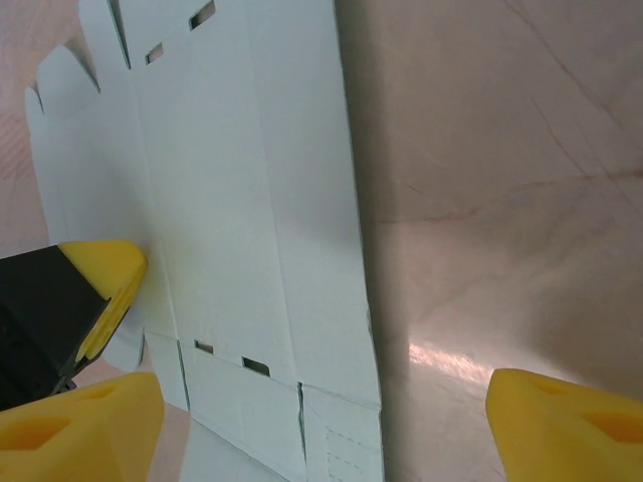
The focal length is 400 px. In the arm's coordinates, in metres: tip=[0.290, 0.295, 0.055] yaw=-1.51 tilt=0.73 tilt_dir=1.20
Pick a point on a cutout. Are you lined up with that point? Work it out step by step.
Cutout: pixel (195, 19)
Going straight down, the gripper lands at: (410, 332)
Offset right in the image ≈ -0.101 m
Offset up in the image ≈ 0.115 m
Image right, in the arm's axes = (cos(yaw), sin(yaw)) = (cos(-1.51), sin(-1.51)) = (0.061, -0.998)
Image up, in the arm's axes = (-sin(yaw), cos(yaw)) = (0.998, 0.061)
Move = offset right * image right + offset up * image up = -0.101 * (0.061, -0.998) + 0.115 * (0.998, 0.061) = (0.109, 0.108) m
Goal = tip + move = (0.290, 0.295) + (0.109, 0.108) = (0.399, 0.403) m
Length of the move = sqrt(0.109^2 + 0.108^2) = 0.153 m
Lined up (within 0.02 m)? 0.153 >= 0.02, so no
